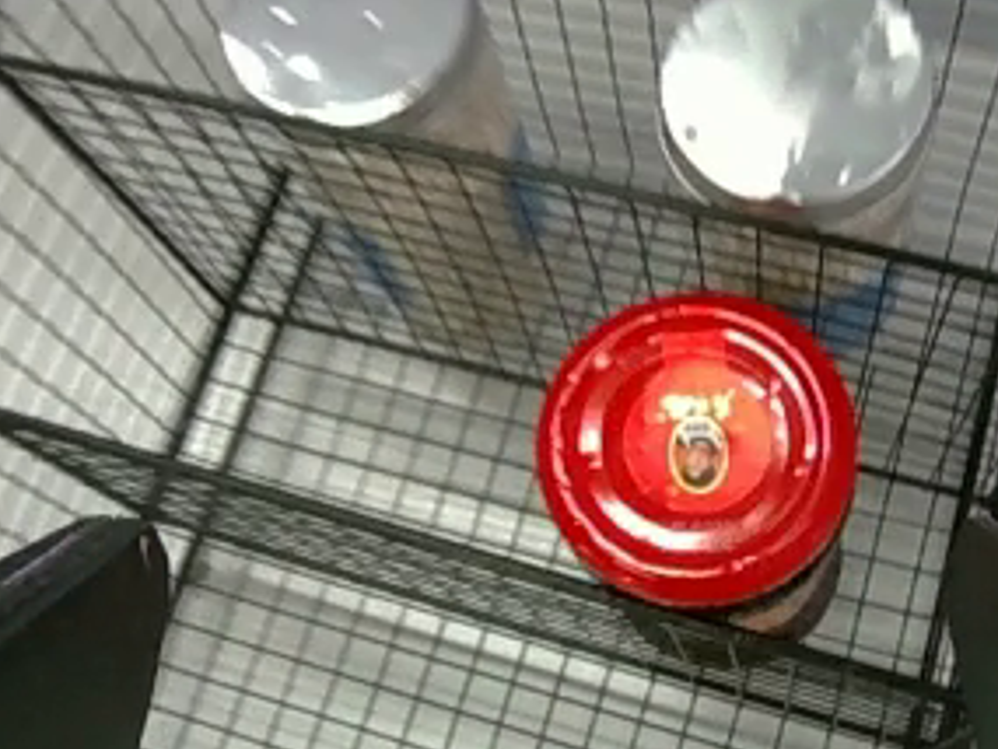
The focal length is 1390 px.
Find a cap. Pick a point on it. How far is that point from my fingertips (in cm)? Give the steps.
Where the fingertips would meet: at (548, 548), depth ≈ 14.9 cm
Cap: at (695, 428), depth ≈ 28.1 cm
Forward = object depth - fingertip depth = 28.1 - 14.9 = 13.2 cm
Right of the fingertips ≈ 3.0 cm
Down from the fingertips ≈ -0.6 cm
Straight-line distance = sqrt(forward^2 + right^2 + down^2) = sqrt(13.2^2 + 3.0^2 + (-0.6)^2) = 13.5 cm
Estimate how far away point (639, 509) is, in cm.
27.8
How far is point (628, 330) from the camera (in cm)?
29.1
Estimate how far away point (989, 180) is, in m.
0.473
